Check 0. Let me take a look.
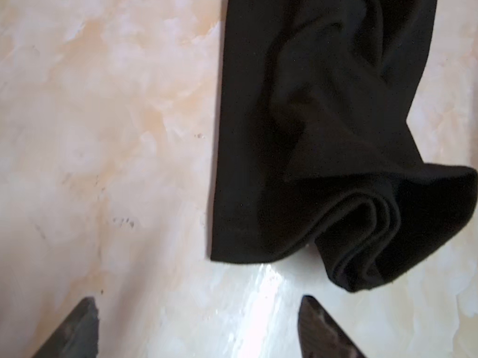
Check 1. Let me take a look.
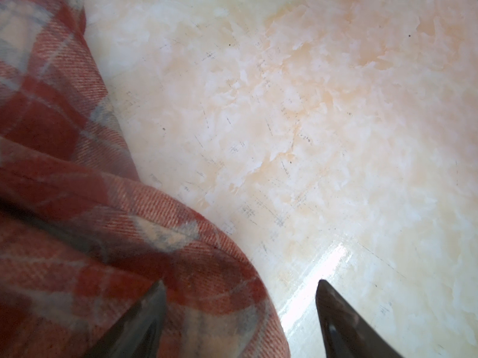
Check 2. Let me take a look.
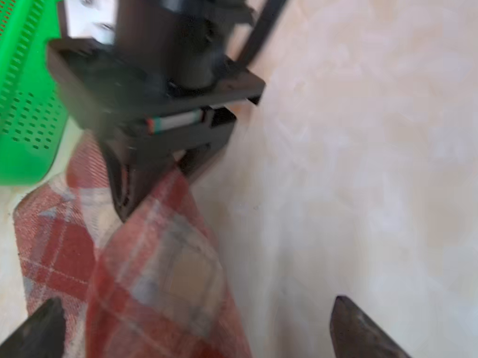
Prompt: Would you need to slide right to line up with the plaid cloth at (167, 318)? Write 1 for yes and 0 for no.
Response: 0

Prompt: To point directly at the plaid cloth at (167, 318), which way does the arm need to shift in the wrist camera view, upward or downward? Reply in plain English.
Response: The gripper should go down.

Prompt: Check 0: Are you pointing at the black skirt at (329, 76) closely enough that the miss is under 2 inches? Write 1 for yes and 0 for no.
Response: 0

